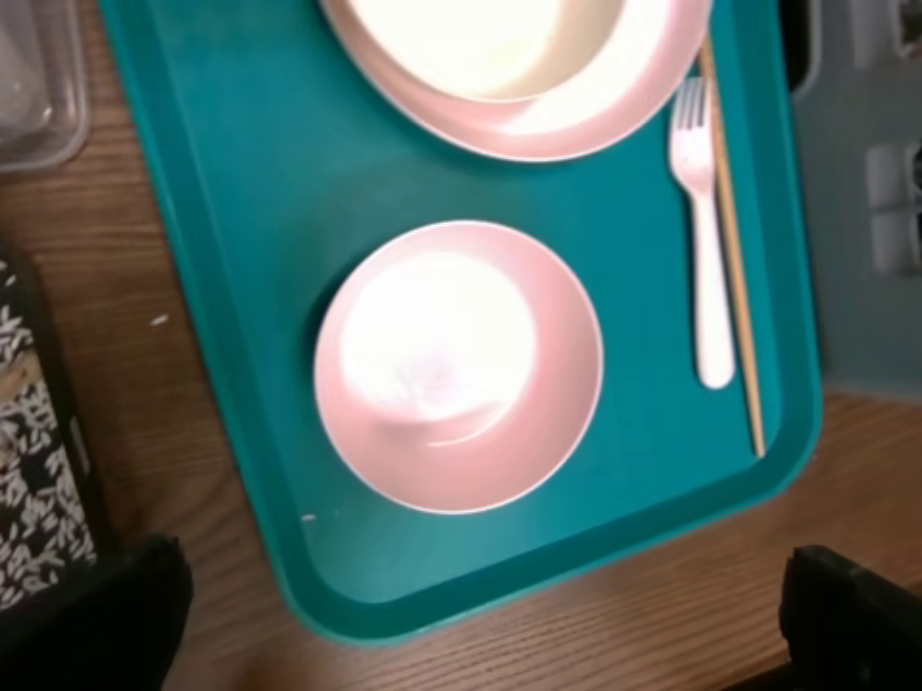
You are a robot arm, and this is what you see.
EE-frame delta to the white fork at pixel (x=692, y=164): right: 10 cm; up: 2 cm; forward: 26 cm
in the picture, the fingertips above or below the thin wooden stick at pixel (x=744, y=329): below
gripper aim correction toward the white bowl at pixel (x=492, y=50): right: 0 cm; up: 7 cm
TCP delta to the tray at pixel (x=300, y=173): left: 8 cm; up: 2 cm; forward: 21 cm
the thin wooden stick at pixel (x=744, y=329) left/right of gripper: right
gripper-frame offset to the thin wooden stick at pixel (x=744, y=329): right: 14 cm; down: 7 cm; forward: 24 cm
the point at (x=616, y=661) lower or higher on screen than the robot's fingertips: lower
